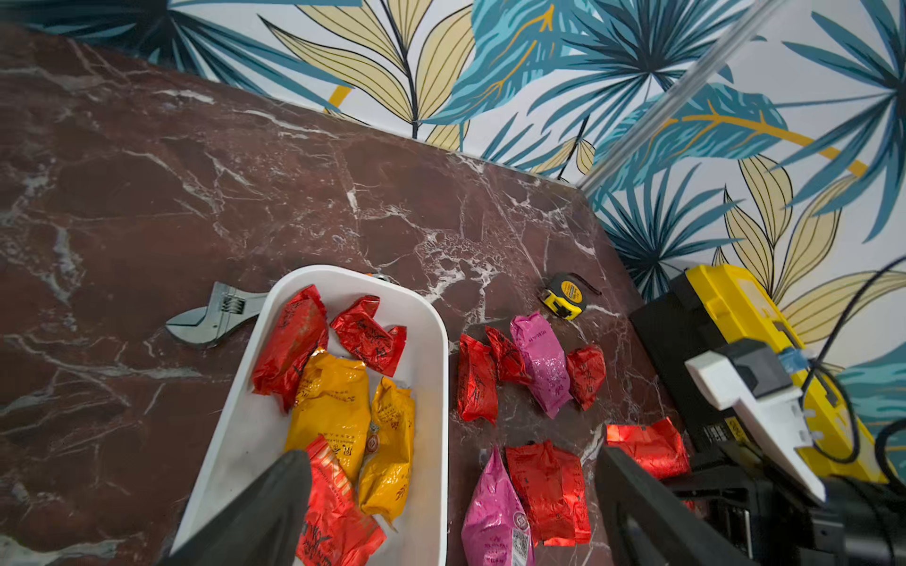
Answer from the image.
(1) How far is the storage box at (444, 372) from my fingertips?
[A] 644 mm
[B] 1149 mm
[C] 202 mm
[D] 361 mm
Solution: C
